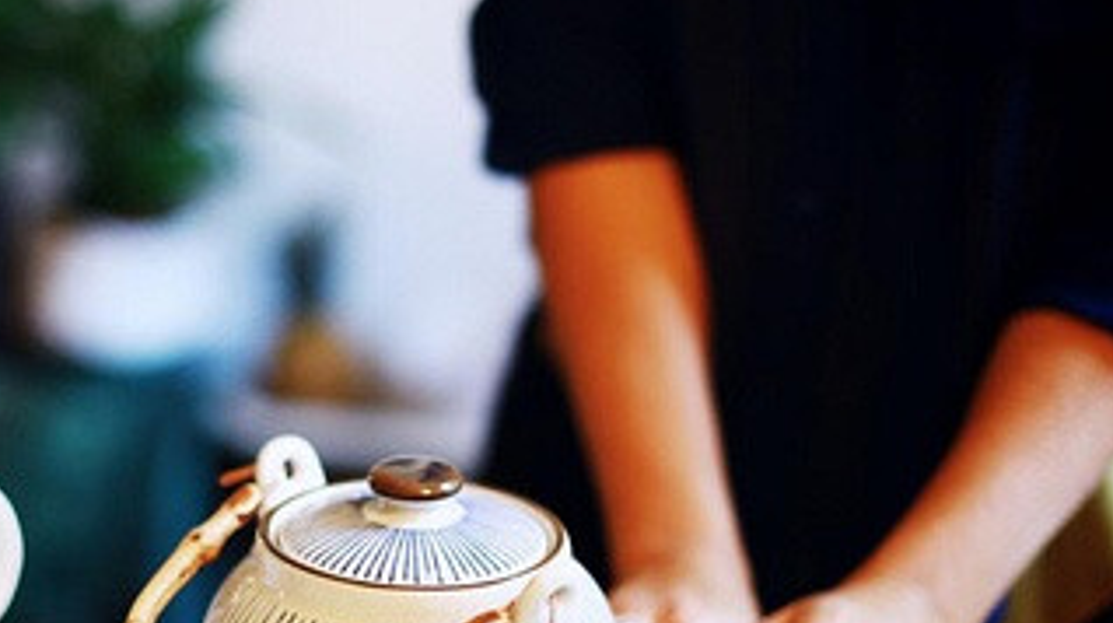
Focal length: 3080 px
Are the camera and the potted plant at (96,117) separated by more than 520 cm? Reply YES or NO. NO
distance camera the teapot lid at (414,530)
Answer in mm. 1081
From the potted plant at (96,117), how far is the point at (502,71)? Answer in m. 1.016
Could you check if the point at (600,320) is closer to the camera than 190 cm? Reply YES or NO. YES
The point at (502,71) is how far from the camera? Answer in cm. 151.5
